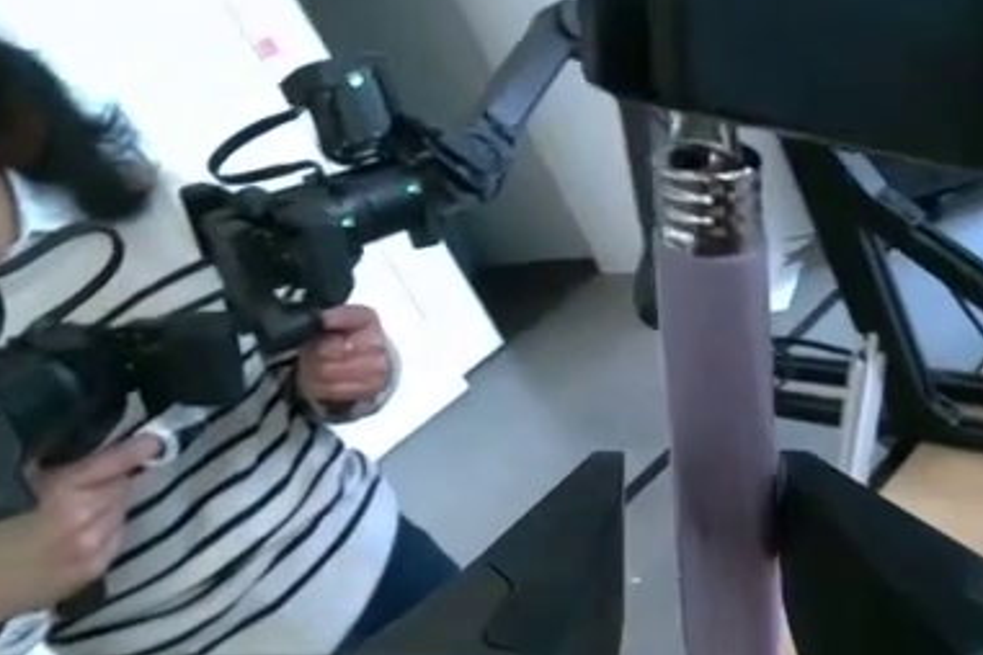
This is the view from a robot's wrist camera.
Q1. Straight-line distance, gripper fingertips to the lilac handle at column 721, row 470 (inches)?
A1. The straight-line distance between the gripper tips and the lilac handle at column 721, row 470 is 0.6 inches.

